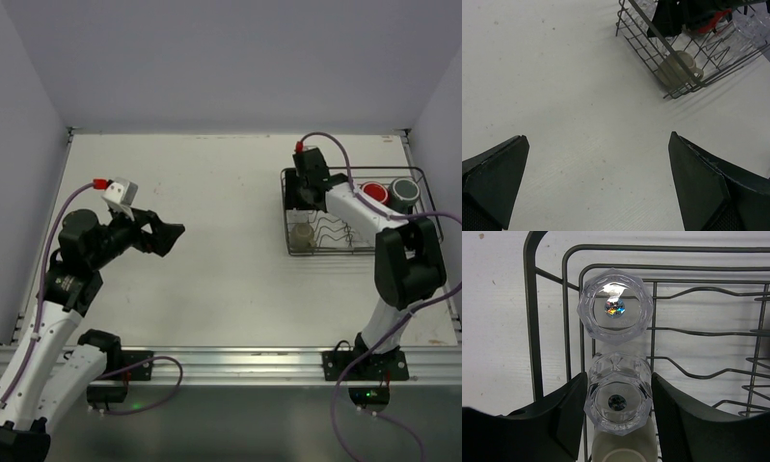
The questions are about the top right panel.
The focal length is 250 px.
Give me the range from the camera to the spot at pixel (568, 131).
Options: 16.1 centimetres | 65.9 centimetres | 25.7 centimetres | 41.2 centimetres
41.2 centimetres
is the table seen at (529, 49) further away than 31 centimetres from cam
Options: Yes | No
Yes
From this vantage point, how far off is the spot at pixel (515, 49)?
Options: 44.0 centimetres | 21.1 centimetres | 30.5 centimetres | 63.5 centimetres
44.0 centimetres
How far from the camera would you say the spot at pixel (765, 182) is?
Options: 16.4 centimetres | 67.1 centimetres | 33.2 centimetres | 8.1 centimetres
8.1 centimetres
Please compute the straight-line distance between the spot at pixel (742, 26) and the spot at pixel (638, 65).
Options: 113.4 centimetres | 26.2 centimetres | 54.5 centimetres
26.2 centimetres
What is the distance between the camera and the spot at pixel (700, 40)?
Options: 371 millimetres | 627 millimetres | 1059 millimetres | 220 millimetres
627 millimetres
